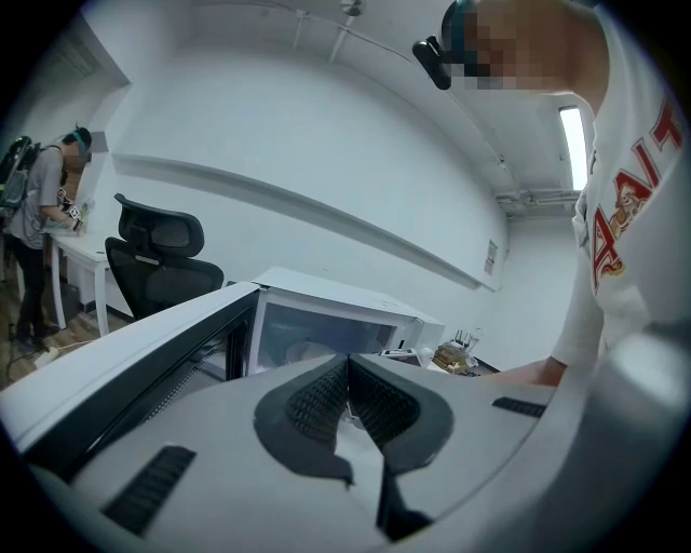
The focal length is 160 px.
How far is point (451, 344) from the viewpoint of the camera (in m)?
2.18

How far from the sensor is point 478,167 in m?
1.76

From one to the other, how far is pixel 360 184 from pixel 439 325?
1.27 metres

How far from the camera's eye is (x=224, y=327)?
146mm

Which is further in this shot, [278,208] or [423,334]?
[278,208]

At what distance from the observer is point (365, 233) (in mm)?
1508

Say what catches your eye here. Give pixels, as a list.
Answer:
- person (43,205)
- black office chair (162,255)

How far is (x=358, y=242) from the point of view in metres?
1.50

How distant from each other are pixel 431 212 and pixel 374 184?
2.416 ft

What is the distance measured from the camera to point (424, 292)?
1911mm

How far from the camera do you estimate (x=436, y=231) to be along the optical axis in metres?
1.64

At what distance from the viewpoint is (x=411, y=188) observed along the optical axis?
1.44 m

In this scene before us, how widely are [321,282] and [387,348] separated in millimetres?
248

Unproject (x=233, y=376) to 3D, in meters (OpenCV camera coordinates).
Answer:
(-0.177, 0.162, 0.206)

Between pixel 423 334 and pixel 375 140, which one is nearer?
pixel 423 334

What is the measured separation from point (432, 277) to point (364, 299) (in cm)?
185.4

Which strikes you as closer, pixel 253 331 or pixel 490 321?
pixel 253 331

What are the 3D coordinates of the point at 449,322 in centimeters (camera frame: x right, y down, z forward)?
(161.2, 72.7, 220.6)
